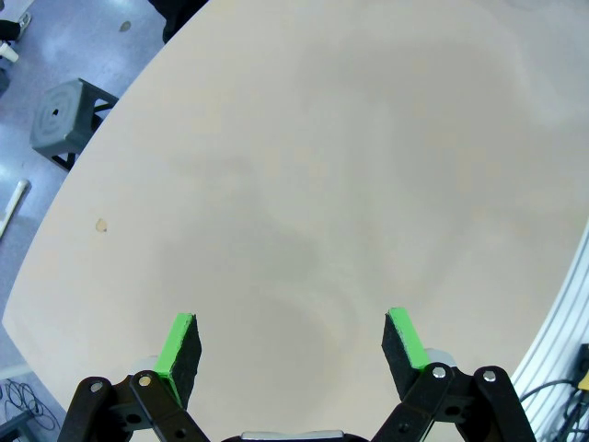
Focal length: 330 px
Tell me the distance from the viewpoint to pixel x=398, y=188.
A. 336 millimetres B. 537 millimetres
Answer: A.
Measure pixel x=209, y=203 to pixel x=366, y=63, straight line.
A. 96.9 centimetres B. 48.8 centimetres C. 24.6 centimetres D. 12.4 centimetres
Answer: C.
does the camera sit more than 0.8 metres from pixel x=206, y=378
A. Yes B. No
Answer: B.
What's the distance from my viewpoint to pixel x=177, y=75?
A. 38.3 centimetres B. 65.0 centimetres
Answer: A.
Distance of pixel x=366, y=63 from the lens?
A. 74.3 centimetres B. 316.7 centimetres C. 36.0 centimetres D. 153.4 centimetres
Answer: C.
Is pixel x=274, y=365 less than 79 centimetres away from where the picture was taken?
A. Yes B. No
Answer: A.
